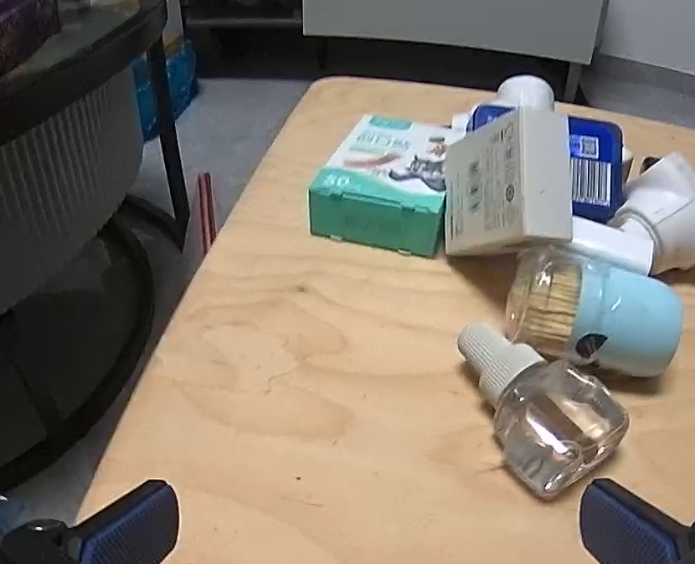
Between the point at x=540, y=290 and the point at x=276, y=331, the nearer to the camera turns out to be the point at x=540, y=290.
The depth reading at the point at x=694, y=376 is 25.0 cm.
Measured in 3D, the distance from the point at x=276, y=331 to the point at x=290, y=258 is 5.8 cm.
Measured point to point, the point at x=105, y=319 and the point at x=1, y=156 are 41.3 cm apart.
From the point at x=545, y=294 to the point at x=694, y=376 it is 9.2 cm.
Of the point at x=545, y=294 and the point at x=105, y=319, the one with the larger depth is the point at x=105, y=319.
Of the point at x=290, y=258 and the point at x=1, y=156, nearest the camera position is the point at x=290, y=258.
